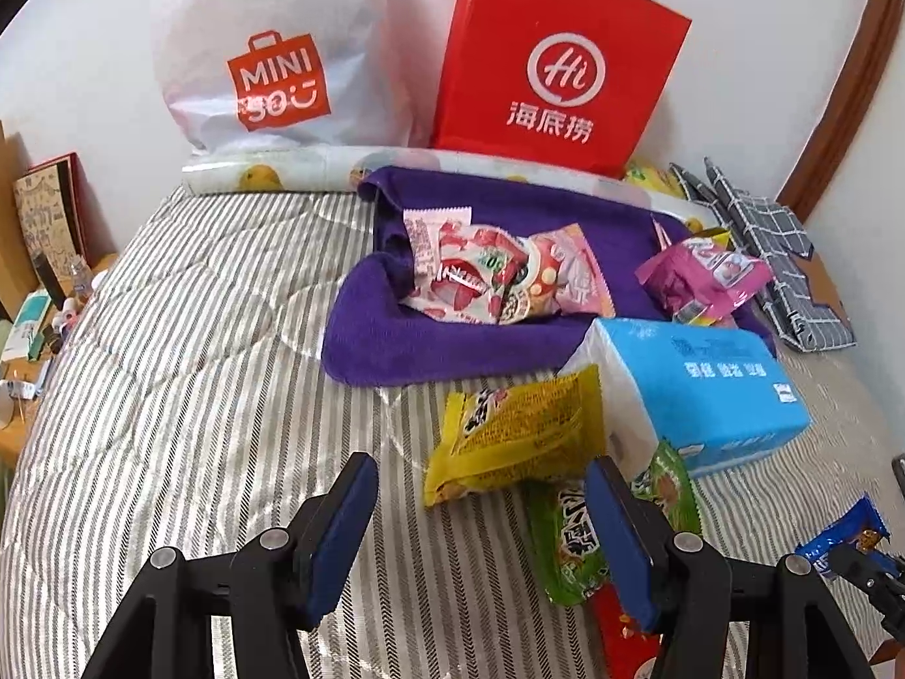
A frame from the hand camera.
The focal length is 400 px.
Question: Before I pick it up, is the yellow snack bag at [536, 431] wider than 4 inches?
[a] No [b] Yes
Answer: a

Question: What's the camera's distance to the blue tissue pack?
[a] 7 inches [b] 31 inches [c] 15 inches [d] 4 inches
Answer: a

